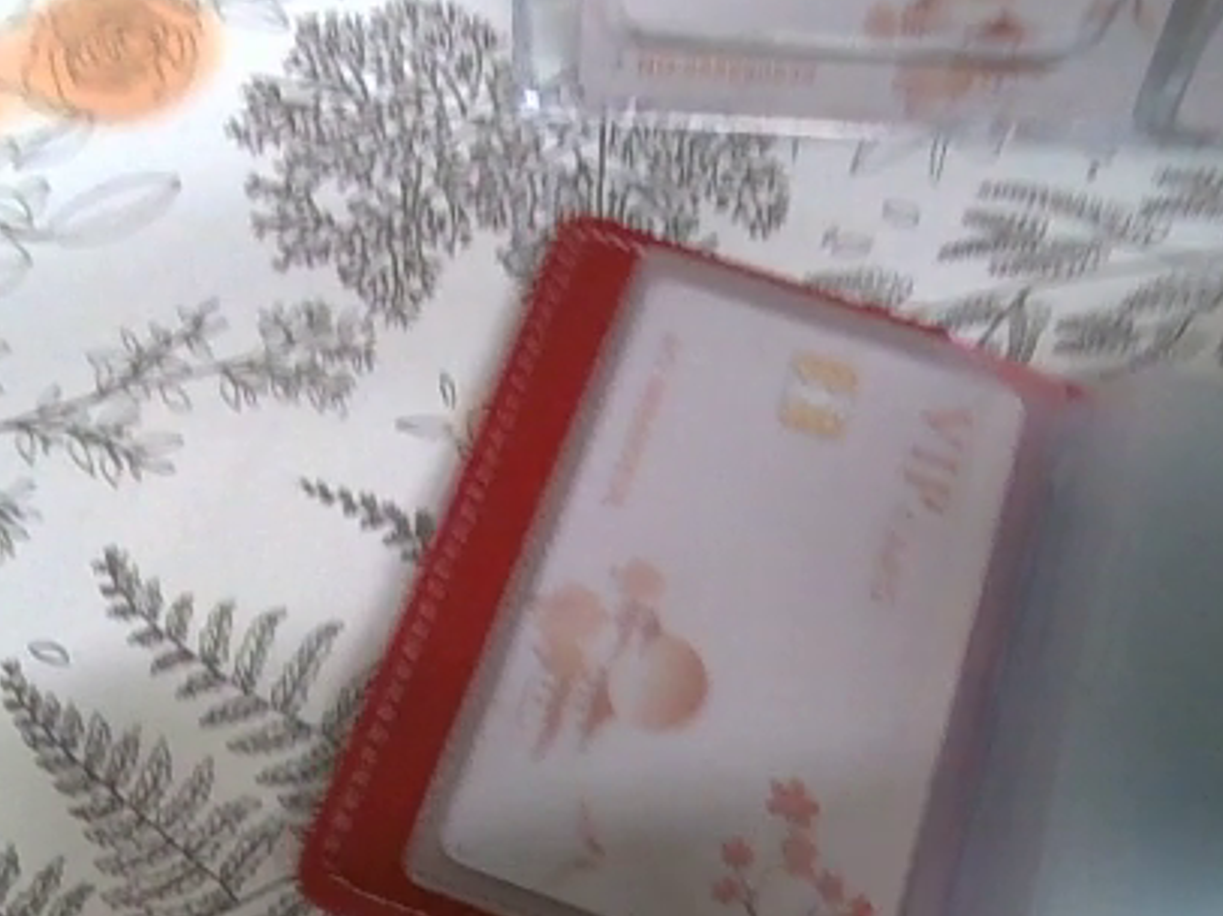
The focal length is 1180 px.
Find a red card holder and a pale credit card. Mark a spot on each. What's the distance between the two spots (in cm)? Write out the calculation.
Red card holder: pixel (359, 875), depth ≈ 14.7 cm
Pale credit card: pixel (706, 745), depth ≈ 15.3 cm
Gap in the image plane ≈ 4.7 cm
Depth gap = 15.3 − 14.7 = 0.6 cm
Straight-line distance = √(gap in the image plane² + depth gap²) = √(4.7² + 0.6²) = 4.7 cm
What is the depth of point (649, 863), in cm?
14.8
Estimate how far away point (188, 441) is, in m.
0.17
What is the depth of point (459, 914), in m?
0.15
